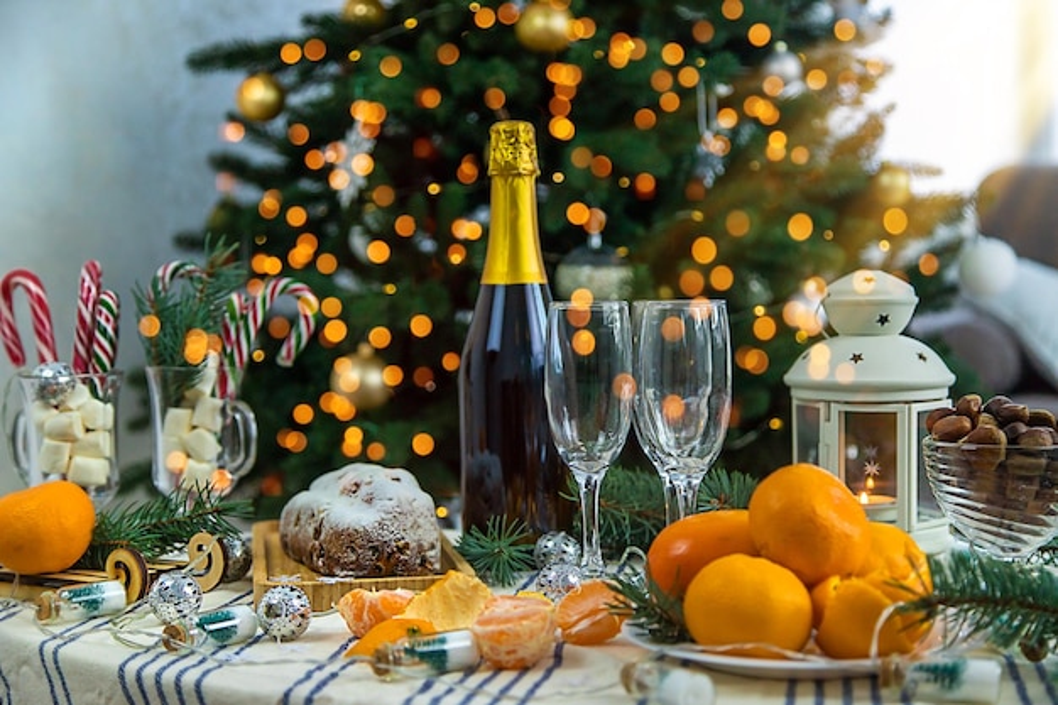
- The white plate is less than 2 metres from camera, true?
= yep
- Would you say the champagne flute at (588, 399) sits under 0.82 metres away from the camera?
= nope
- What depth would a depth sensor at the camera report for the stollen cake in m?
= 1.29
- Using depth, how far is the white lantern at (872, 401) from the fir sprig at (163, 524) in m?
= 0.54
